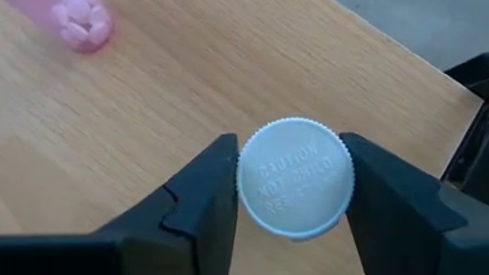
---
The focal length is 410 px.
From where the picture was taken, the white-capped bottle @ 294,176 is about 9.1 centimetres away.
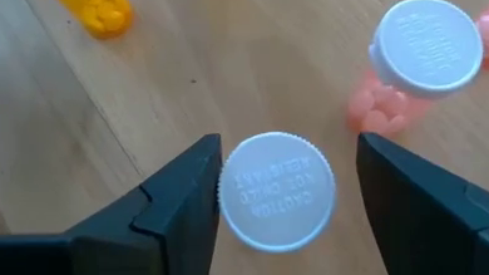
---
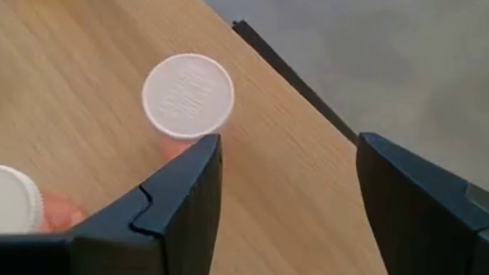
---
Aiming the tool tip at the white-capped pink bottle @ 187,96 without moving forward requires 3.1 centimetres to the left and 1.1 centimetres up.
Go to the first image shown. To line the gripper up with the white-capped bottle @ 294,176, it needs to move 0.2 centimetres to the left.
